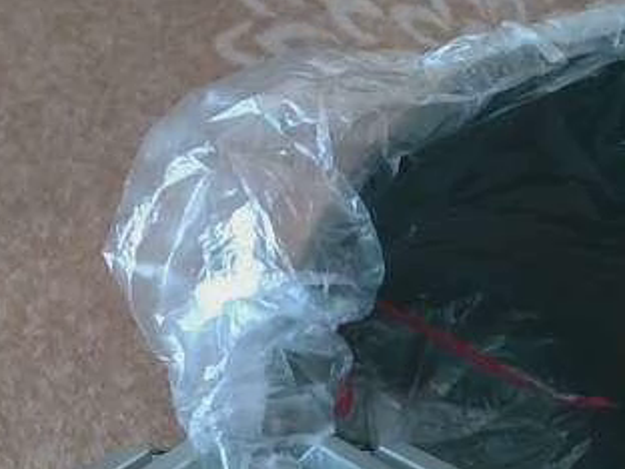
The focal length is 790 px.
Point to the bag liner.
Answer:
(251, 267)

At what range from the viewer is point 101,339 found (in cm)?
44.2

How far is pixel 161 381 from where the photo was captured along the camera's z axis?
1.452 ft

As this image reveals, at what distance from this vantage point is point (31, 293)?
44.1 cm

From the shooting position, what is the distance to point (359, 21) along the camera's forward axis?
612 mm

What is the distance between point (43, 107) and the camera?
1.632 feet
